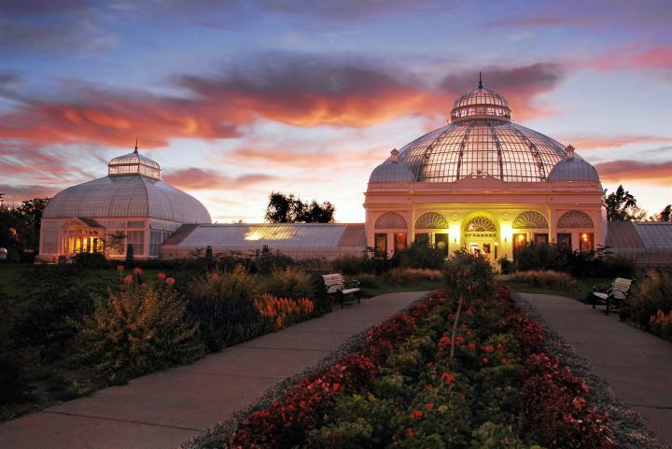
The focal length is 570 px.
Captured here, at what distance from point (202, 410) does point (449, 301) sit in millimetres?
8985

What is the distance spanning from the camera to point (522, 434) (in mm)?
5312

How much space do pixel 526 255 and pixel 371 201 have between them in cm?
1485

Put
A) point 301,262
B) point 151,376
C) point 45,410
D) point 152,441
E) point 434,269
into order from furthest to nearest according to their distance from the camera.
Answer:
point 301,262
point 434,269
point 151,376
point 45,410
point 152,441

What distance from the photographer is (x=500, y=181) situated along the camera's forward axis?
138 feet

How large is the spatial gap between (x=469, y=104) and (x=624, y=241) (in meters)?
19.5

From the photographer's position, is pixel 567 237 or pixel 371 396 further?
pixel 567 237

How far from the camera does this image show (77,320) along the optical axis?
923 centimetres

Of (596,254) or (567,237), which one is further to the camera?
(567,237)

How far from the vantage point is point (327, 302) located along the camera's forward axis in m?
15.4

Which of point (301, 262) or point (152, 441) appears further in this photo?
point (301, 262)

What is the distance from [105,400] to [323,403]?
276 cm

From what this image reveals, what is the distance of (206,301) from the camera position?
11.0 meters

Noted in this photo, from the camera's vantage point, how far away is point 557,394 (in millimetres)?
5359

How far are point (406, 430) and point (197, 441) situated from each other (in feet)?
6.02

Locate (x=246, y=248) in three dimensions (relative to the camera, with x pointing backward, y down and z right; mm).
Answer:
(-45688, 1935, -7107)

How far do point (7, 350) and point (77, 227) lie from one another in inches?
1727

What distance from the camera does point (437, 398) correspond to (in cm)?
553

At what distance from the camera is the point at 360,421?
190 inches

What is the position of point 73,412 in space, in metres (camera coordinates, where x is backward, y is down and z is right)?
(-5.98, 1.96, -2.74)

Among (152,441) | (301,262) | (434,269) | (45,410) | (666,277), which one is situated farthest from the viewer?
(301,262)

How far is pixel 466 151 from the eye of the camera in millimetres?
46719

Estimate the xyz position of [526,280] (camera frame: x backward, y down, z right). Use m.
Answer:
(-26.61, 2.60, 8.86)
